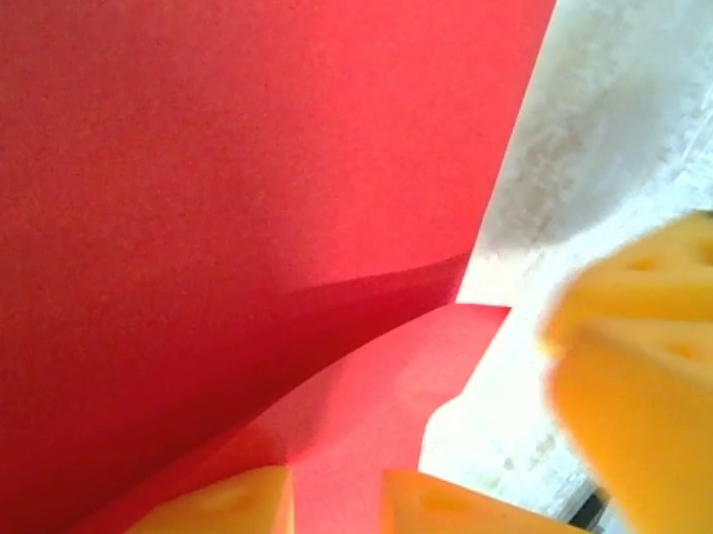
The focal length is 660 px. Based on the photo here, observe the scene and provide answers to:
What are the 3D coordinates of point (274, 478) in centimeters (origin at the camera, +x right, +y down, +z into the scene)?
(-1.1, 2.8, 8.6)

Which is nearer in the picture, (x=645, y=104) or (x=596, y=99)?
(x=596, y=99)

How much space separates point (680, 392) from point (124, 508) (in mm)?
62

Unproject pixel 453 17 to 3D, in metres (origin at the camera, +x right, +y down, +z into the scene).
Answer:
(0.011, -0.030, 0.078)

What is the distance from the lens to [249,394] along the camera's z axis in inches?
3.18

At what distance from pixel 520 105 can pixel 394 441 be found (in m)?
0.063

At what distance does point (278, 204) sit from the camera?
0.069 meters

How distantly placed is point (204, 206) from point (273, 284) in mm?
16

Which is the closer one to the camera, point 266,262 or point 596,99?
point 266,262

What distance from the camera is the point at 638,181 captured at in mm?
174

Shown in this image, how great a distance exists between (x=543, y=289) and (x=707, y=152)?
11.1 centimetres

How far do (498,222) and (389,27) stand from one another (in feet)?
0.180

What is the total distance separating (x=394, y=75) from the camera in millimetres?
74

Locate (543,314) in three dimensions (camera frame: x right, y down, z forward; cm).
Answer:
(4.6, 1.2, 16.4)

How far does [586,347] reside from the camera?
0.082 metres

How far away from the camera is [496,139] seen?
0.329ft

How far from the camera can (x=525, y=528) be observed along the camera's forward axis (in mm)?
74

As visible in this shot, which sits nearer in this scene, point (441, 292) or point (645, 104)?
point (441, 292)

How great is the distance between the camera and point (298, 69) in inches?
2.43

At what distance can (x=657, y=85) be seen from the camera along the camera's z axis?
149mm

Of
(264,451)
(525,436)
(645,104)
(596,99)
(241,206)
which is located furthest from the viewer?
(525,436)

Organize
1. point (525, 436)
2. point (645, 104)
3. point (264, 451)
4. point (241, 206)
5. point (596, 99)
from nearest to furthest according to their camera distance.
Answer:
point (241, 206) < point (264, 451) < point (596, 99) < point (645, 104) < point (525, 436)
